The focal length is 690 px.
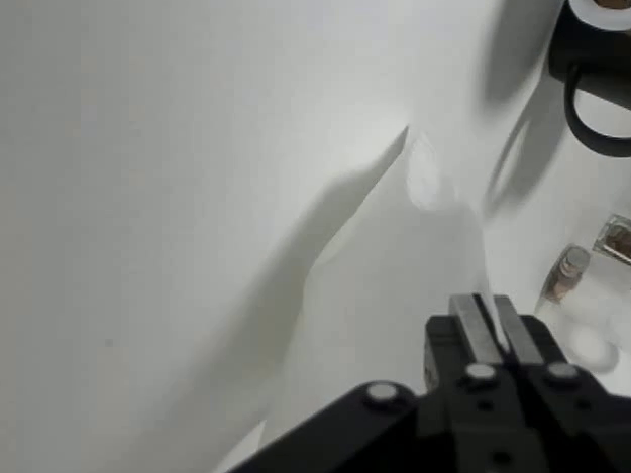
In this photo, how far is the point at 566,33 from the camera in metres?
0.401

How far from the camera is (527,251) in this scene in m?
0.631

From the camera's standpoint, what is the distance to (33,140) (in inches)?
6.46

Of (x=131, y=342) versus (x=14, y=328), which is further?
(x=131, y=342)

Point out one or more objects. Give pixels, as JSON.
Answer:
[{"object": "towel", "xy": [395, 277]}]

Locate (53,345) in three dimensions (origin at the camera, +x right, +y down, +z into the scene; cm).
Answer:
(-7.5, 3.1, 20.0)

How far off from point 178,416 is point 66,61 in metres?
0.158

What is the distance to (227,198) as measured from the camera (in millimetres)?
231

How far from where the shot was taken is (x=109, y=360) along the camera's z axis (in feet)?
0.733

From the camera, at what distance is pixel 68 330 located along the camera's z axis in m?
0.202

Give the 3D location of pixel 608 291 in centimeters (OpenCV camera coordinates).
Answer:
(33.5, 6.4, 77.4)

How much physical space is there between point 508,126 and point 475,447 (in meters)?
0.354

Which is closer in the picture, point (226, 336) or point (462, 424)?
point (462, 424)

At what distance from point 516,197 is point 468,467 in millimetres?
446

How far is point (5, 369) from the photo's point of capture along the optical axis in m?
0.190

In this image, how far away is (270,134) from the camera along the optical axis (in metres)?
0.233

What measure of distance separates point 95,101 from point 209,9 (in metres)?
0.041

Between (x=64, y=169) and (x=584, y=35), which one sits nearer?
(x=64, y=169)
